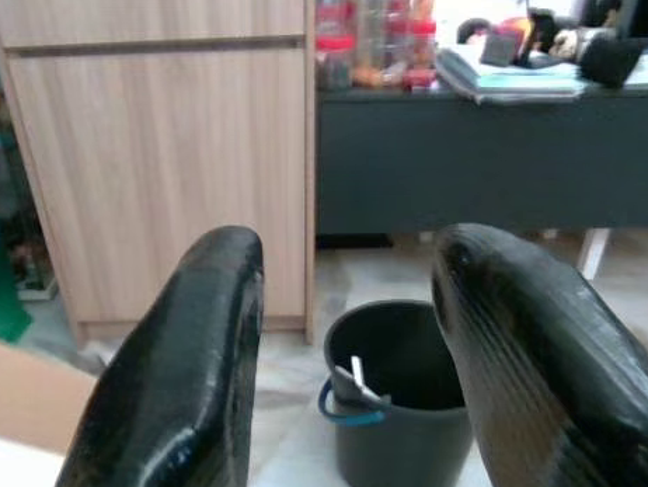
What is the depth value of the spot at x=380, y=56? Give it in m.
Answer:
1.27
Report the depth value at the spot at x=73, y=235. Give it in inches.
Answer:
45
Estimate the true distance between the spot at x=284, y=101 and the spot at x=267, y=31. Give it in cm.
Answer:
12
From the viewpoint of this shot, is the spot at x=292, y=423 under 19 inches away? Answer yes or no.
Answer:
No
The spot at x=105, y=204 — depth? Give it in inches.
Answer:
44
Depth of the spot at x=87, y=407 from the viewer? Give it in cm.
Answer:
6
